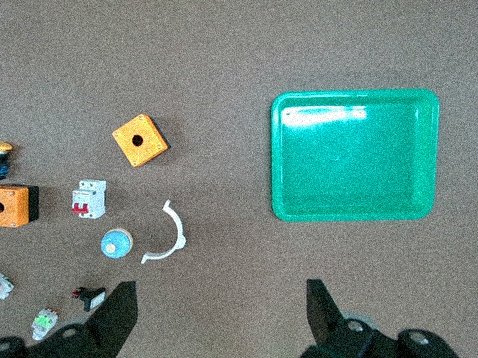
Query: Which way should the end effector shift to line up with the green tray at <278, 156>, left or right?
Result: right
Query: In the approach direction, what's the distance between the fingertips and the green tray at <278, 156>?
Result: 17.0 inches
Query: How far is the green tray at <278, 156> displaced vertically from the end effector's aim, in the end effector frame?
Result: up: 2.2 inches
